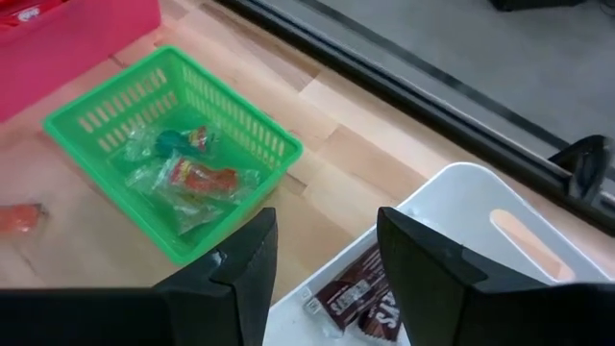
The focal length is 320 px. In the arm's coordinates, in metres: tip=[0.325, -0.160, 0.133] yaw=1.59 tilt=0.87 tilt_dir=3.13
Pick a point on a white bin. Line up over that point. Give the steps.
White bin: at (480, 192)
Spot straight below the gripper: (322, 265)
Error right in the image ≈ 0.107 m
Error up in the image ≈ 0.051 m
Image right, in the arm's axes = (cos(yaw), sin(yaw)) = (cos(1.59), sin(1.59)) = (-0.019, 1.000)
Image up, in the arm's axes = (-sin(yaw), cos(yaw)) = (-1.000, -0.019)
Move = error right * image right + error up * image up = 0.107 * (-0.019, 1.000) + 0.051 * (-1.000, -0.019) = (-0.053, 0.106) m
Goal = tip + move = (0.325, -0.160) + (-0.053, 0.106) = (0.272, -0.054) m
Length of the move = sqrt((-0.053)^2 + 0.106^2) = 0.119 m
Already lined up (within 0.02 m)? 0.119 >= 0.02, so no
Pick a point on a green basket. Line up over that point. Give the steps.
Green basket: at (173, 153)
Spot straight below the gripper: (322, 265)
Error right in the image ≈ -0.115 m
Error up in the image ≈ 0.100 m
Image right, in the arm's axes = (cos(yaw), sin(yaw)) = (cos(1.59), sin(1.59)) = (-0.019, 1.000)
Image up, in the arm's axes = (-sin(yaw), cos(yaw)) = (-1.000, -0.019)
Move = error right * image right + error up * image up = -0.115 * (-0.019, 1.000) + 0.100 * (-1.000, -0.019) = (-0.098, -0.117) m
Goal = tip + move = (0.325, -0.160) + (-0.098, -0.117) = (0.227, -0.277) m
Length of the move = sqrt((-0.098)^2 + (-0.117)^2) = 0.153 m
Already lined up (within 0.02 m)? 0.153 >= 0.02, so no
